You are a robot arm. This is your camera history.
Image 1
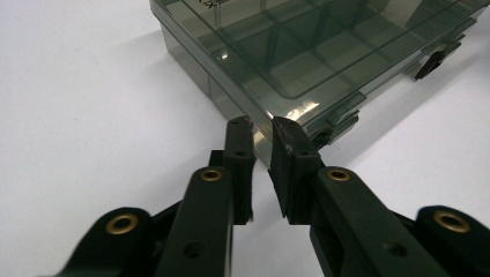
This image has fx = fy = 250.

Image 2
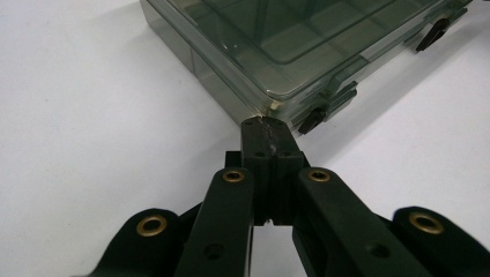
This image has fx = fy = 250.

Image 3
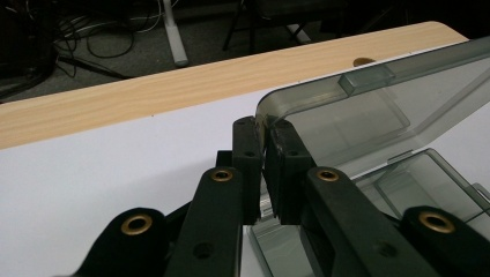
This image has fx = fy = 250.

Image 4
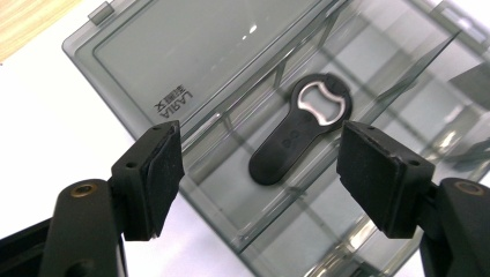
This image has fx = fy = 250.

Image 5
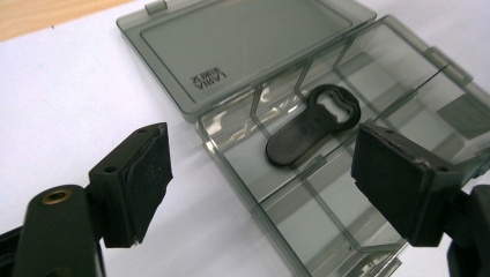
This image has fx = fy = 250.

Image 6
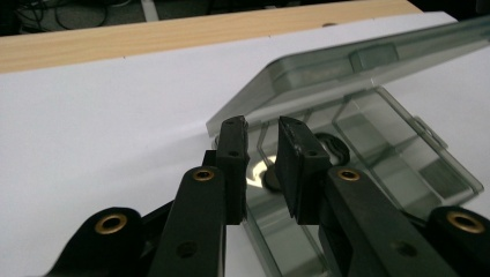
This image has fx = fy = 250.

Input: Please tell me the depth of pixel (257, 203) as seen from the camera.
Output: 22.0cm.
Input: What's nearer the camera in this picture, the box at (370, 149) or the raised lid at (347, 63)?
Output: The raised lid.
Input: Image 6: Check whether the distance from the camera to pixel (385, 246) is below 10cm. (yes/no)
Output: Yes.
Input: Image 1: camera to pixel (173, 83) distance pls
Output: 17.7cm.
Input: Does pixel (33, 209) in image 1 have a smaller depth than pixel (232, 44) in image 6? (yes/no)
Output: Yes.
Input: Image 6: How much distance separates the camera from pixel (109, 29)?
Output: 35.8cm.
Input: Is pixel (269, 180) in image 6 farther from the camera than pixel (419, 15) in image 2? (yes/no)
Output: Yes.
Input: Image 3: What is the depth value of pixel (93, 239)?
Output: 21.3cm.
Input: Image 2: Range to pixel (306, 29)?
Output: 18.2cm.
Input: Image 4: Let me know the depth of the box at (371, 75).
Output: 19.4cm.
